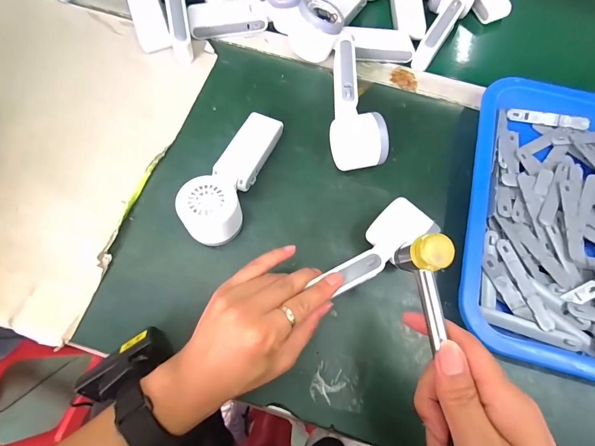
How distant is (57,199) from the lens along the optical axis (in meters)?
0.38

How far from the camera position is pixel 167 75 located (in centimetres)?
42.8

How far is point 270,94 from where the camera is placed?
0.41 m

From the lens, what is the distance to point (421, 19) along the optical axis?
1.425 feet

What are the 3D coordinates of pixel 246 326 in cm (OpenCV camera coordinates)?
(-3.7, 7.7, 23.2)

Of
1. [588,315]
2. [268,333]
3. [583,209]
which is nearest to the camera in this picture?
[268,333]

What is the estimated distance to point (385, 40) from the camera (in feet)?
1.38

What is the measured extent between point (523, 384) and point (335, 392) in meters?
0.18

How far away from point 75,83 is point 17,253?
239 millimetres

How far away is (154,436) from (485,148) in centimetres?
41.5

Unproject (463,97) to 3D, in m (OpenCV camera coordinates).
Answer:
(0.225, -0.169, 0.409)

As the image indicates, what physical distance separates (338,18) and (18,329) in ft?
1.62

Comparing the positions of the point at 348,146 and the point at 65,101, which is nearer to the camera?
the point at 348,146

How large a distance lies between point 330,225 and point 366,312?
102mm

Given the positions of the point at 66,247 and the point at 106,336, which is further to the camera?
the point at 66,247

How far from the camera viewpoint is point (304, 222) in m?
0.35

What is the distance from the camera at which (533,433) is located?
16.2cm

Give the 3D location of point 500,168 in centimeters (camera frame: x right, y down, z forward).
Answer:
(23.7, -6.3, 34.9)

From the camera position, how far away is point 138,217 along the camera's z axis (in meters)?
0.36

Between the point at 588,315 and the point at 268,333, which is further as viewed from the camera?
the point at 588,315

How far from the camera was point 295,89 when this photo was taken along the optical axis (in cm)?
41.5

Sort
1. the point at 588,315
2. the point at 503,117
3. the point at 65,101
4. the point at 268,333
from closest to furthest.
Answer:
the point at 268,333 → the point at 588,315 → the point at 503,117 → the point at 65,101

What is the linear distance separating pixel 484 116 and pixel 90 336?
19.23 inches
